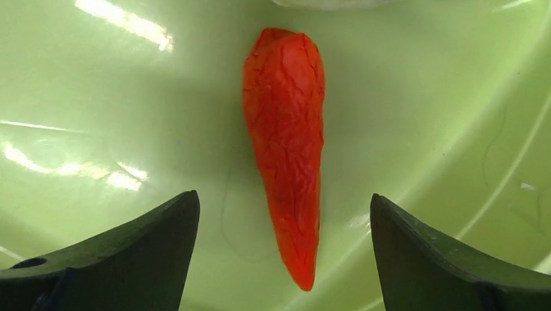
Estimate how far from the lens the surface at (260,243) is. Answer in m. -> roughly 0.207m
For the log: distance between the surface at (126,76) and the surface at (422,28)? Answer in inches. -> roughly 5.8in
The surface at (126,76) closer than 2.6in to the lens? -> no
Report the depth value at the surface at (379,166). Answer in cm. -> roughly 20.4cm
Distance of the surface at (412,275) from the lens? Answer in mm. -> roughly 91mm
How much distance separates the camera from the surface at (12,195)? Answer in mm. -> roughly 172mm
